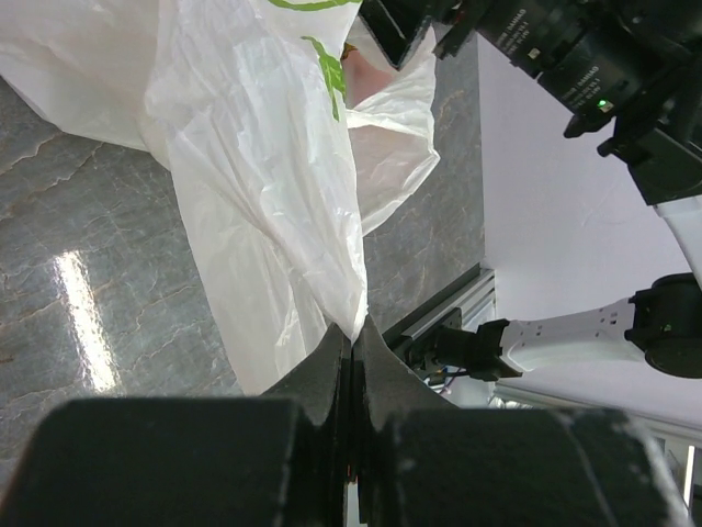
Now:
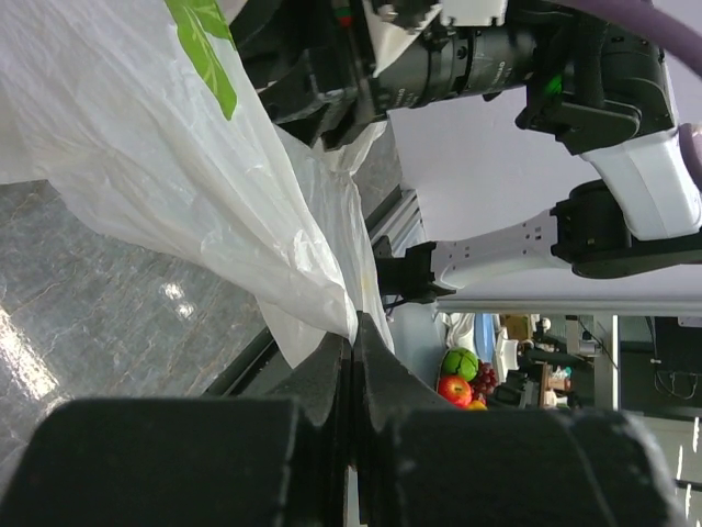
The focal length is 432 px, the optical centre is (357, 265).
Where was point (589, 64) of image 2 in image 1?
moved
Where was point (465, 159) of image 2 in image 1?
[550, 250]
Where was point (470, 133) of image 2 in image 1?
[559, 226]
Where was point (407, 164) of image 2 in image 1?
[491, 243]
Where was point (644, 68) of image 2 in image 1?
moved
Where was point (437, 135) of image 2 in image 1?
[526, 222]
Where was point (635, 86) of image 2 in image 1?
moved
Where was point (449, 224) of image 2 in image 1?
[522, 310]
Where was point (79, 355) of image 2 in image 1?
[189, 351]
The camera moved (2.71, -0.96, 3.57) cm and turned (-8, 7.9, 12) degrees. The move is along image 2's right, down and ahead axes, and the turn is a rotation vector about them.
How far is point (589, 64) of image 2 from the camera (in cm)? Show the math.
In image 1: it moved, so can't triangulate
Depth by eye: about 22.3 cm
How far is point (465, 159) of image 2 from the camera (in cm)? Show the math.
In image 1: (550, 250)
Lens distortion: small
Without the rotation = (550, 250) rotated by (8, -7.9, -12) degrees = (473, 159)
Disparity in x = 473 - 465 = 8 px, too small to triangulate
Depth by eye: about 87.9 cm
